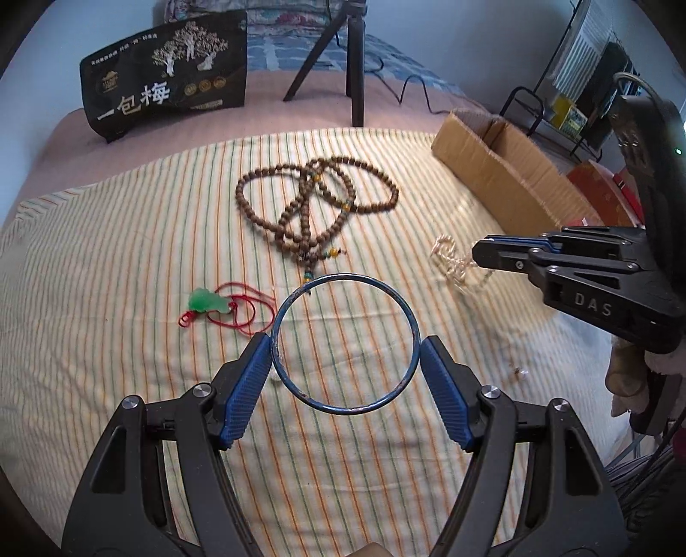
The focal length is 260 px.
> I want to know how far the black printed bag near (167, 94) is from the camera.
a. 0.960 m b. 0.215 m c. 0.454 m
b
> I want to know how far the spot at (459, 110) is from the camera.
a. 0.259 m b. 0.567 m
a
> I want to know how far the black tripod near (354, 64) is from the camera.
a. 0.255 m b. 0.492 m
a
> I want to know how far the spot at (347, 321) is from the camera.
a. 0.342 m b. 0.168 m
b
> I want to know how far the spot at (568, 243) is from the camera.
a. 0.279 m b. 0.132 m
b
